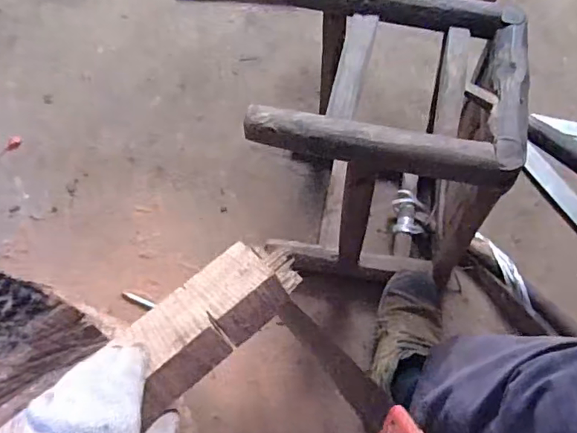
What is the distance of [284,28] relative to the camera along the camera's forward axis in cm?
112.0

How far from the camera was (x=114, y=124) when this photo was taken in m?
1.03

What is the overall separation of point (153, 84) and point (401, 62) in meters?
0.50

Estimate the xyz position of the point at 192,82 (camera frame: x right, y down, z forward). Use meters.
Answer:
(-0.190, -0.269, 1.082)

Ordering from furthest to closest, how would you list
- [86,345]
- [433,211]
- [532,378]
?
[433,211] > [86,345] > [532,378]

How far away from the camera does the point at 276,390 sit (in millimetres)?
832

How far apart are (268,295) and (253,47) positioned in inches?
30.31

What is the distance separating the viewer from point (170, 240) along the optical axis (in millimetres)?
923

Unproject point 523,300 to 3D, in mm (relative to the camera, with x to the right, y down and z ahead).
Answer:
(378, 136, 827)

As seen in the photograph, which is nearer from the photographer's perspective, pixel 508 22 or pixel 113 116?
pixel 508 22

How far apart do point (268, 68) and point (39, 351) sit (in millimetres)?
734

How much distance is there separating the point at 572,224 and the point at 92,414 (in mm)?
843

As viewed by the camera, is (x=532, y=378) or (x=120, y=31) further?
(x=120, y=31)

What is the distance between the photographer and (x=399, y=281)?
812 mm

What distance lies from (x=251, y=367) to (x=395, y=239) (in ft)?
1.04

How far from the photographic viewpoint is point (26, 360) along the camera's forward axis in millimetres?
541

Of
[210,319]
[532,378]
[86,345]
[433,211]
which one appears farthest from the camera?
[433,211]

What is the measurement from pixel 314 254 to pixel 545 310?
1.239ft

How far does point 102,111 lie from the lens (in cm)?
104.4

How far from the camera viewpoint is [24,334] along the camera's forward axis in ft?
1.79

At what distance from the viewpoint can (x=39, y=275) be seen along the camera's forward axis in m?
0.90

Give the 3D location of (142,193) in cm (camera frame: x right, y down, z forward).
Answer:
(-25.8, -4.0, 96.6)

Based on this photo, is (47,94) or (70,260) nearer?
(70,260)
